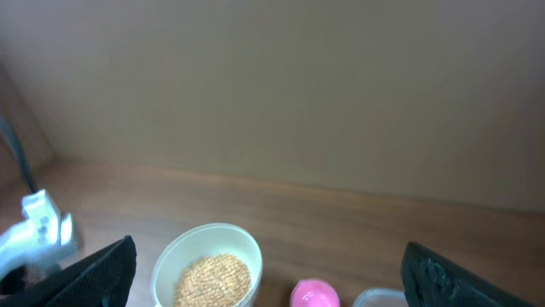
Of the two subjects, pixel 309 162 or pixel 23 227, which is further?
pixel 309 162

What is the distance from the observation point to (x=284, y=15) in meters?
0.49

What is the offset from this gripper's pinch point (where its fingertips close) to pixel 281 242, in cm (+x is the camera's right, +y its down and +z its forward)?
(2.5, 15.1, 47.9)

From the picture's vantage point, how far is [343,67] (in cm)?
51.6

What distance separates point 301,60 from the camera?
530 mm

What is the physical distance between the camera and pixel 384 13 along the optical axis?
1.464 ft

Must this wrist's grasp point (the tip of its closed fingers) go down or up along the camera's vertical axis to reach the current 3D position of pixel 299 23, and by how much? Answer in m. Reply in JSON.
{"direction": "up", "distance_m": 0.267}

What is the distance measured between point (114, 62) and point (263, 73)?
378 millimetres

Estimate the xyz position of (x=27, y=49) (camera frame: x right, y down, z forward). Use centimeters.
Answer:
(-63.4, -27.2, 71.7)

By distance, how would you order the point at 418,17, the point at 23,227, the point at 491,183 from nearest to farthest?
the point at 23,227 → the point at 418,17 → the point at 491,183

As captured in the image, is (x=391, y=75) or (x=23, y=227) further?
(x=391, y=75)

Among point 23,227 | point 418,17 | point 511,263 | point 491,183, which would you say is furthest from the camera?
point 491,183

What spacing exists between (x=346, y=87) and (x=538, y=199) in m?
0.45

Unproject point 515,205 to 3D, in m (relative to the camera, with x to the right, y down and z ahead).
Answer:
(0.519, 0.111, 0.577)

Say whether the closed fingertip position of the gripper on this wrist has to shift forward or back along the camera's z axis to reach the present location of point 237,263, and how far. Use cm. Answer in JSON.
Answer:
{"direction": "forward", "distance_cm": 39.2}

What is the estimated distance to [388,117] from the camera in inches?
21.55

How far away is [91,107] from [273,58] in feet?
1.86

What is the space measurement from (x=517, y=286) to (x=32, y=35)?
3.769 feet

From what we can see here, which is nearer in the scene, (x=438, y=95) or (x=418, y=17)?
(x=418, y=17)

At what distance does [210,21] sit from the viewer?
0.54 m

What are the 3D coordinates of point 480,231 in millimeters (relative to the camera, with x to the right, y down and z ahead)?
(419, 156, 543)

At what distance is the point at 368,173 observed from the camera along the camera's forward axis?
25.16 inches

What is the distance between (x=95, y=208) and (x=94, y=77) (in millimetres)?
342

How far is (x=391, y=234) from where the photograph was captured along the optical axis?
560 mm

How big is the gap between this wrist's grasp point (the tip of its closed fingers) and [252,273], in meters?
0.41

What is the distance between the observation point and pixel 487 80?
0.46 metres

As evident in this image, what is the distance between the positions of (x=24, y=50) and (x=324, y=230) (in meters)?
0.89
